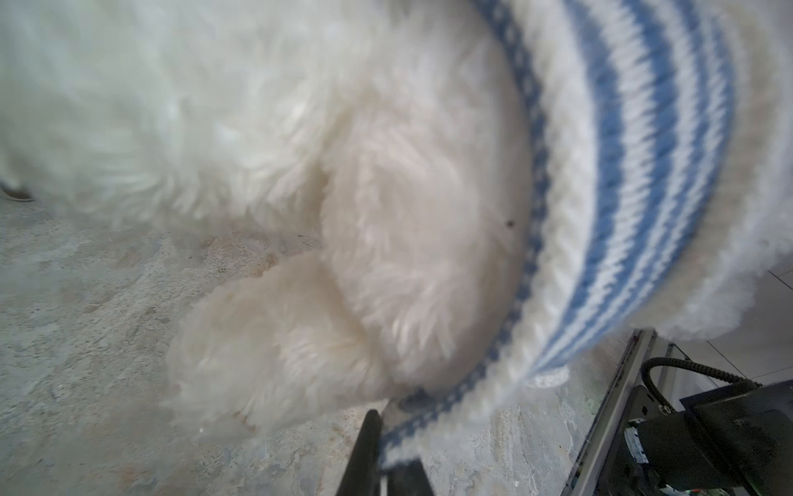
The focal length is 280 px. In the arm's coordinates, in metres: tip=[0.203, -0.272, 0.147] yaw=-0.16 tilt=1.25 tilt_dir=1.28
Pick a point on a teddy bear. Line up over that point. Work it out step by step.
Teddy bear: pixel (480, 147)
Spot straight below the gripper: (301, 488)
Offset right in the picture ≈ -0.014 m (measured parallel to the ground, though from here the point appears right of the landing spot)
Offset up in the picture ≈ 0.018 m
Picture right, in the arm's axes = (cos(yaw), sin(yaw)) = (cos(-0.16), sin(-0.16)) = (0.987, -0.159)
Picture up, in the arm's axes = (-sin(yaw), cos(yaw)) = (0.159, 0.987)
Move = offset right × picture right + offset up × picture up = -0.014 × (0.987, -0.159) + 0.018 × (0.159, 0.987) = (-0.011, 0.020) m
New position = tip + move = (0.203, -0.272) + (-0.011, 0.020) = (0.192, -0.252) m
Distance to move = √((-0.011)² + 0.020²) = 0.023 m
Lined up before the move (within 0.02 m)? 0.023 ≥ 0.02, so no
